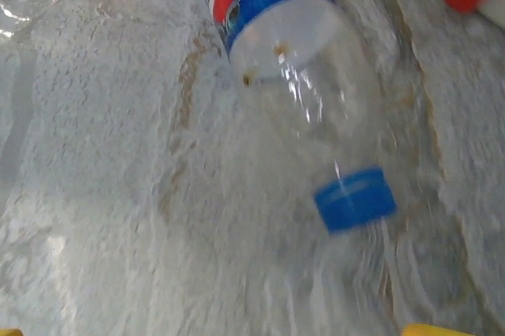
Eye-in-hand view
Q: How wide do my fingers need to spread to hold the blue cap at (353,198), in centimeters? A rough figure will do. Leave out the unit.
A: 2
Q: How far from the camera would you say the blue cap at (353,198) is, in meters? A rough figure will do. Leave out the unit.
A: 0.15
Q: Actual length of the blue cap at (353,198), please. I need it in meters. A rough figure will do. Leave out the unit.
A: 0.03
